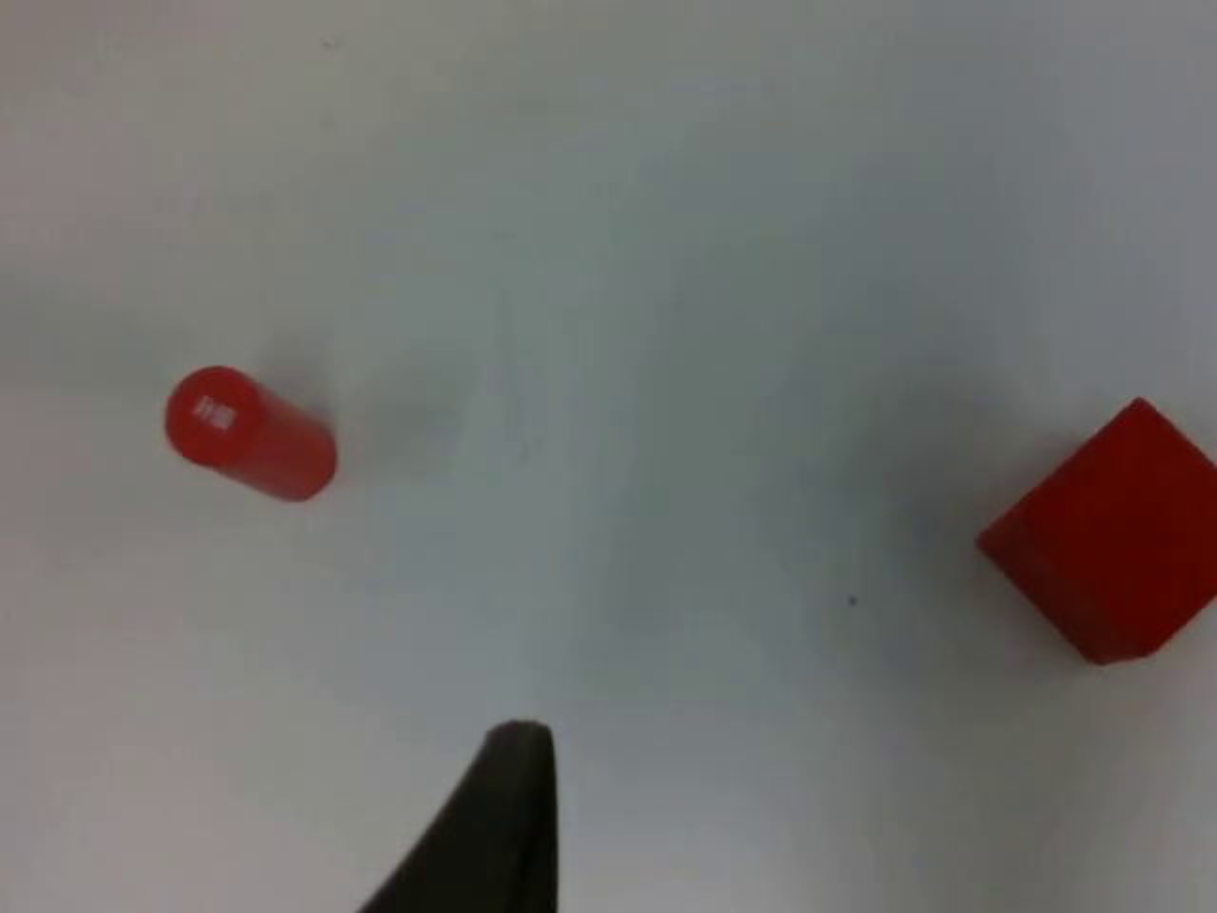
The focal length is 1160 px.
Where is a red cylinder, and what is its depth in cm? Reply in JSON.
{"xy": [248, 432], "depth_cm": 32.7}
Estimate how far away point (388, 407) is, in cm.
38.8
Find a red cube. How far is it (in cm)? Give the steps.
Location: (1113, 535)
Edges: (1059, 464), (1195, 615)
Size in the image = √((1195 - 1059)² + (615 - 464)²) = 203 px
True size ≈ 5.0 cm
Depth = focal length × true size / size in the image = 1160 × 5.0 / 203 = 28.6 cm
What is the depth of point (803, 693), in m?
0.351
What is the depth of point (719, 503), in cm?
36.7
